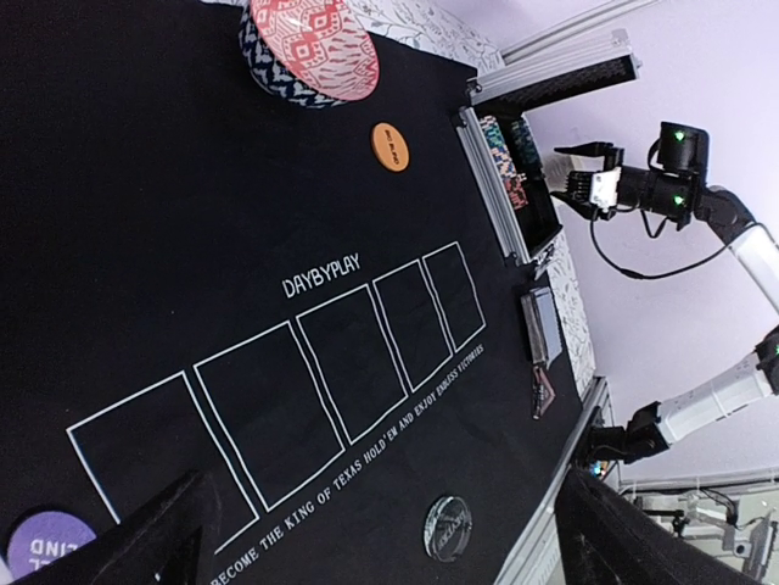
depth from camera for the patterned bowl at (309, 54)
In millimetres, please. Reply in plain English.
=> 297 mm from the camera.
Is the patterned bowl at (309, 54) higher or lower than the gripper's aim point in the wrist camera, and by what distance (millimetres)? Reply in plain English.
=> Just 130 mm up.
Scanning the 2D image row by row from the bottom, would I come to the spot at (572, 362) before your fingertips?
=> No.
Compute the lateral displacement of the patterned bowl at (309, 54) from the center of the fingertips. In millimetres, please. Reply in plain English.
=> 63 mm left or so.
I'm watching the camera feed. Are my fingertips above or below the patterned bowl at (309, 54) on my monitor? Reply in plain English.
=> In the camera image, the fingertips are below the patterned bowl at (309, 54).
